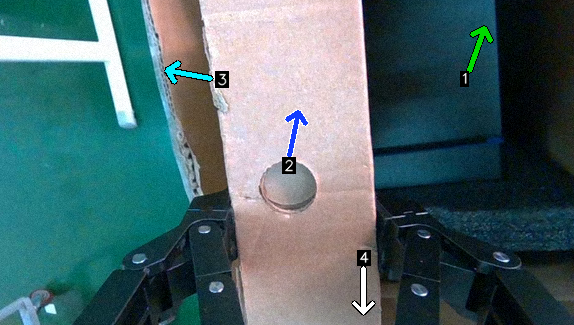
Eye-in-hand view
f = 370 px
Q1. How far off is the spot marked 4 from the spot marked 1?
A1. about 36.1cm

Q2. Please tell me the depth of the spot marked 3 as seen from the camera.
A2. about 21.8cm

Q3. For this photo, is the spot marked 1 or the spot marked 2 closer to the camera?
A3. the spot marked 2

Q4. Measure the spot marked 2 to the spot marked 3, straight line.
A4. about 12.1cm

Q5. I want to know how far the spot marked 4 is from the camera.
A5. about 14.5cm

